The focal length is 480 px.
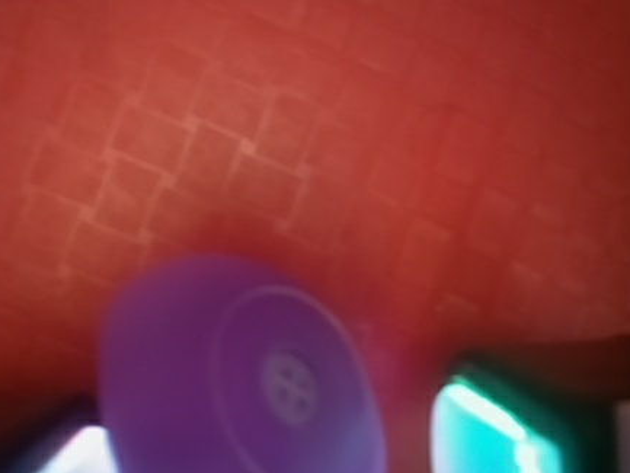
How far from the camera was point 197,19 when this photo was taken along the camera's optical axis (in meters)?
0.072

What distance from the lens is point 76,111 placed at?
69 millimetres

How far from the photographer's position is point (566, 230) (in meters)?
0.086

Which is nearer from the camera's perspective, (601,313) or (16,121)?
(16,121)

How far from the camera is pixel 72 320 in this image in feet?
0.218

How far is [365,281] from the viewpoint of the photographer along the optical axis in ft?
0.254

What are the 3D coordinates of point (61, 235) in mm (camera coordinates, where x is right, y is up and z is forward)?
(-37, 0, 68)

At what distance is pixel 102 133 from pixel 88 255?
0.72 inches

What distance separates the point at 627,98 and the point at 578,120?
0.012 metres

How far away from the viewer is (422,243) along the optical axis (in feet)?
0.262

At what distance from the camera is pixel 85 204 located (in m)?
0.069

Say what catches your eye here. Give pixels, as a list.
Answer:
- small purple lumpy toy (245, 434)

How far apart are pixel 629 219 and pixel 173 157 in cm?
8.1

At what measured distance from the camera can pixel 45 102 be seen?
0.222 ft

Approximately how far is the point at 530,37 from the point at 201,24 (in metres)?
0.056

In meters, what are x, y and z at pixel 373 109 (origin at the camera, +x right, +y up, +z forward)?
(0.009, 0.020, 0.078)
